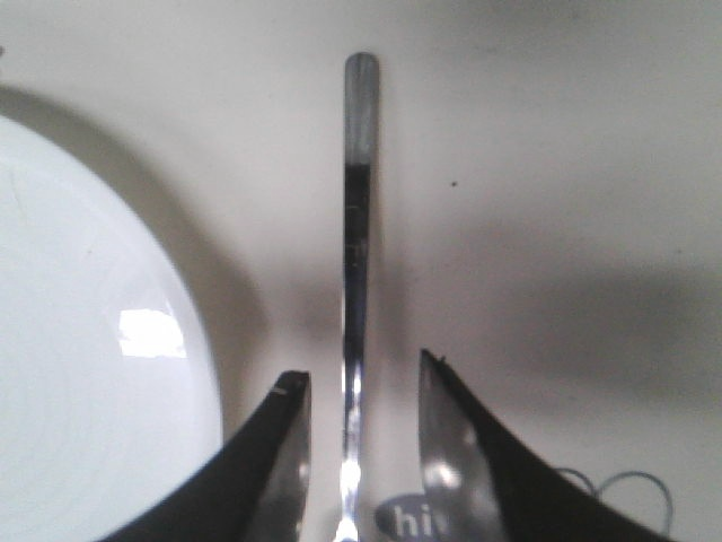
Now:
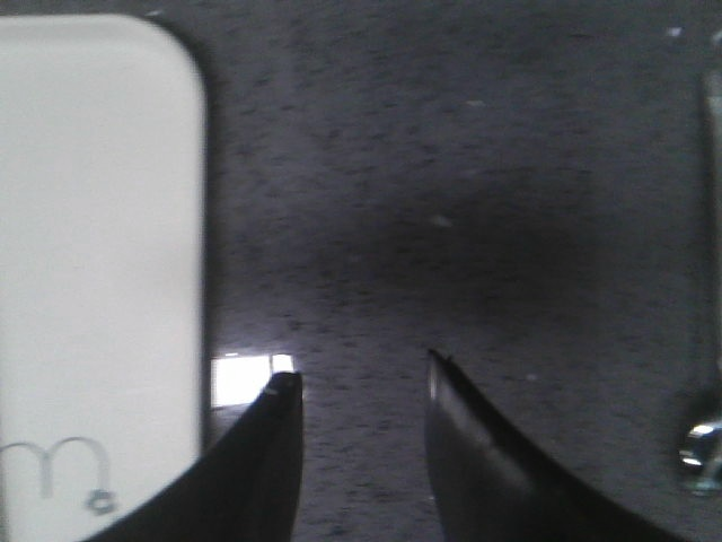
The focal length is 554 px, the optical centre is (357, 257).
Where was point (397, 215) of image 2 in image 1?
out of view
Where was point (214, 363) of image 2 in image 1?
out of view
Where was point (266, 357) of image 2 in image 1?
out of view
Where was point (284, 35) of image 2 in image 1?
out of view
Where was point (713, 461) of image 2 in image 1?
out of view
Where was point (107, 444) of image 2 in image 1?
[677, 488]
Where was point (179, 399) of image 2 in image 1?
out of view
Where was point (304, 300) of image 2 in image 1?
out of view
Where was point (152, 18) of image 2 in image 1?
out of view
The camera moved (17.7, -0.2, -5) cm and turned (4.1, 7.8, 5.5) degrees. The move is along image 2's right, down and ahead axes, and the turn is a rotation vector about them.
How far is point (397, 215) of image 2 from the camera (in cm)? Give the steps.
In image 1: out of view, so can't triangulate
Estimated depth ~ 22.8 cm
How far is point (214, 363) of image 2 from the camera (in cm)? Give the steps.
In image 1: out of view, so can't triangulate
Estimated depth ~ 22.5 cm
